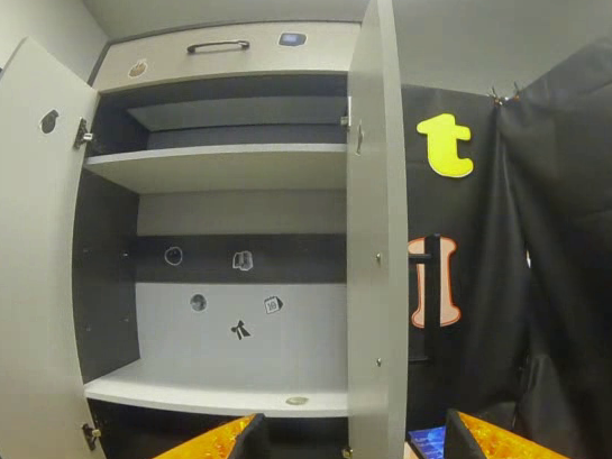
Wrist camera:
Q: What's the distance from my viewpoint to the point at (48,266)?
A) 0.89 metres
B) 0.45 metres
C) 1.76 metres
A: B
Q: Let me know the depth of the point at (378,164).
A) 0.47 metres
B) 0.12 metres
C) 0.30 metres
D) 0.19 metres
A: C
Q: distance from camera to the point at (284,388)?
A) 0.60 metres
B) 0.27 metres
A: A
